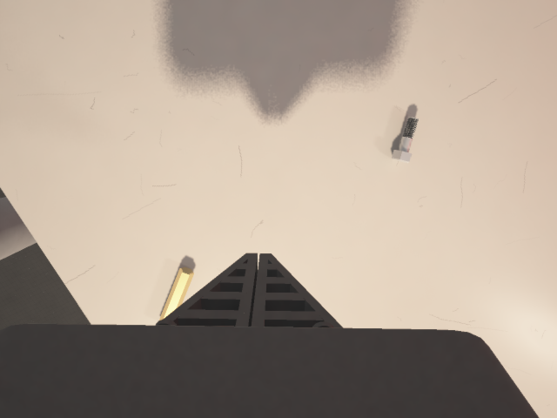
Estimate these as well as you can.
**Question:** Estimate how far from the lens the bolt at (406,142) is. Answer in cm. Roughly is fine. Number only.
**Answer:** 18

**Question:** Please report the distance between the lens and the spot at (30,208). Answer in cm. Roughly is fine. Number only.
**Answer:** 18

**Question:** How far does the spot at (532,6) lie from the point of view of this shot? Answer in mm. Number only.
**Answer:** 177

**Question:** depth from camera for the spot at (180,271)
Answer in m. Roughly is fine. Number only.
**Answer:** 0.18

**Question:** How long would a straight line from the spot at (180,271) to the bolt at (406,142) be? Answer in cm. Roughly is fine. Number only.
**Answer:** 14

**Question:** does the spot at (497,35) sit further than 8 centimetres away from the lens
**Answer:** yes

